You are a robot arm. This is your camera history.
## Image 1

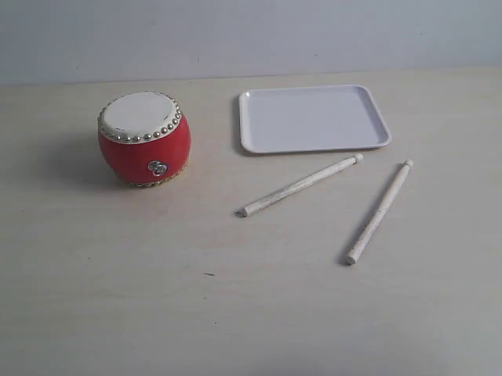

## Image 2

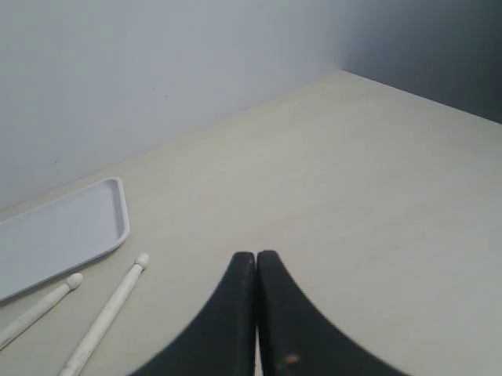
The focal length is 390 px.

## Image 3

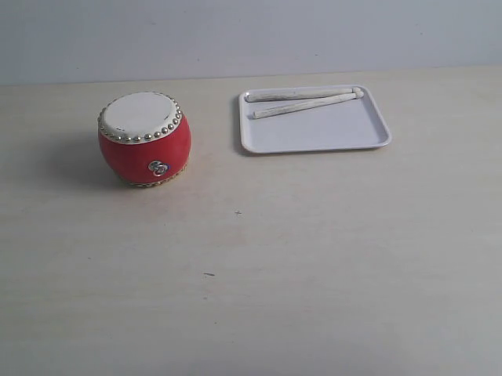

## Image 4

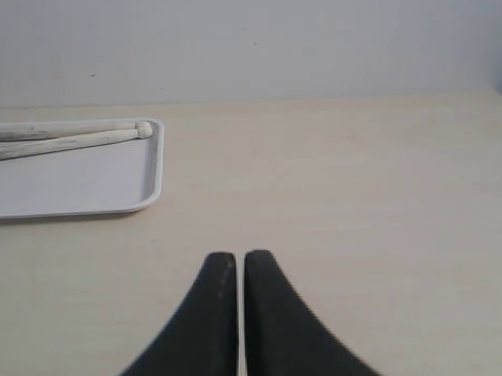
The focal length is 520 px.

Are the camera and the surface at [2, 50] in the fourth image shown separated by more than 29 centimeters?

Yep.

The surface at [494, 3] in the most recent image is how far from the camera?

64.6 centimeters.

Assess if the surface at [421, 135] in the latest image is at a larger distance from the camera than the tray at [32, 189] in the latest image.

Yep.

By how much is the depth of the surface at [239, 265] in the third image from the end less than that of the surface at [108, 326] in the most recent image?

26.8 centimeters.

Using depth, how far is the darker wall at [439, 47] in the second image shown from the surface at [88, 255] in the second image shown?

74.6 centimeters.

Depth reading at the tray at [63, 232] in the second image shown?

53.5 centimeters.

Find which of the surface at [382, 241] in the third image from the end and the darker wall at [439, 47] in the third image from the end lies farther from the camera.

The darker wall at [439, 47] in the third image from the end.

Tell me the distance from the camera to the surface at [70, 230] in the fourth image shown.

46.1 centimeters.

